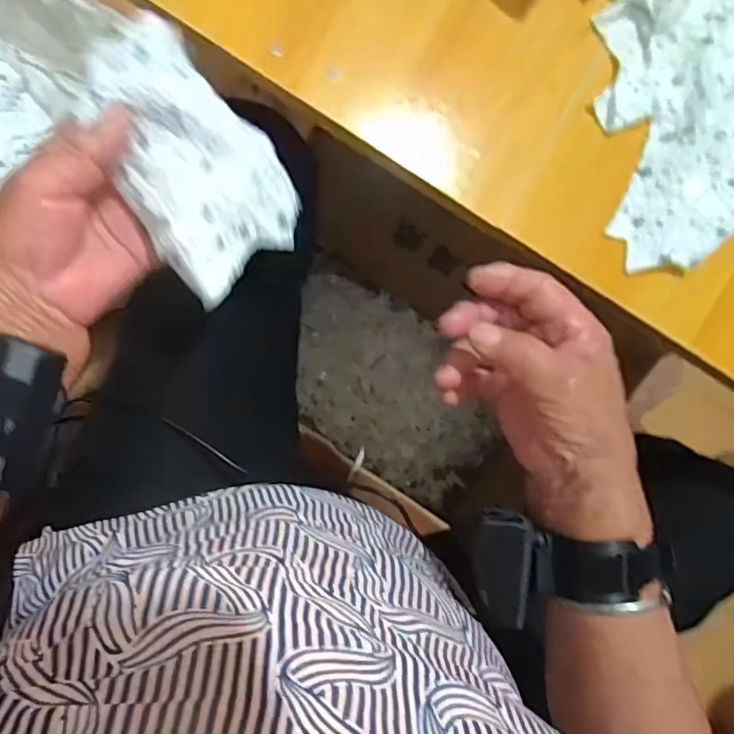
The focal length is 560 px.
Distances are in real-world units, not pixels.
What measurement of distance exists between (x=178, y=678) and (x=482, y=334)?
237 mm

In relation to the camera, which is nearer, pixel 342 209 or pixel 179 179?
pixel 179 179

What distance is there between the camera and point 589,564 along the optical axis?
32.9cm

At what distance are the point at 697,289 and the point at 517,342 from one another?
0.121 m

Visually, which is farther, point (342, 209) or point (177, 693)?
point (342, 209)

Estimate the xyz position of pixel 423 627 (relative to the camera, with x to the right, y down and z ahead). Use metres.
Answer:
(0.026, 0.131, 0.274)

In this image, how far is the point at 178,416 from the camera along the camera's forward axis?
36.7 centimetres

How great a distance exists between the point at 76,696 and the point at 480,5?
1.279ft

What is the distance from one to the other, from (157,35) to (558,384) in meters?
0.259

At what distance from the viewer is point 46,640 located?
0.618 ft

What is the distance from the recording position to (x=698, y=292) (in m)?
0.375

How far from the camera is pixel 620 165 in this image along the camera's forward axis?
0.374 m

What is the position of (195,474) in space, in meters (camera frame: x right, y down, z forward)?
(-0.120, 0.076, 0.369)

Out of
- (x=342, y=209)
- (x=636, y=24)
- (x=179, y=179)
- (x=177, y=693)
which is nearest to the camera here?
(x=177, y=693)

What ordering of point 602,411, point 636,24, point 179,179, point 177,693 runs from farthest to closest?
point 636,24 > point 602,411 > point 179,179 > point 177,693

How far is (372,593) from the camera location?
277 mm

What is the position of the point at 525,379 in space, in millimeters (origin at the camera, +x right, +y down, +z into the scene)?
(80, 11, 324)

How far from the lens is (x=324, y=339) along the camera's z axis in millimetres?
748

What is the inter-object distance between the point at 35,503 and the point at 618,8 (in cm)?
48.2

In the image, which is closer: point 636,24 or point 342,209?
point 636,24

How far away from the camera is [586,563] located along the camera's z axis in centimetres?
33.0

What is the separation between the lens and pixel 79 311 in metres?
0.275

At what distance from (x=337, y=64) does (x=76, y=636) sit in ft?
1.046
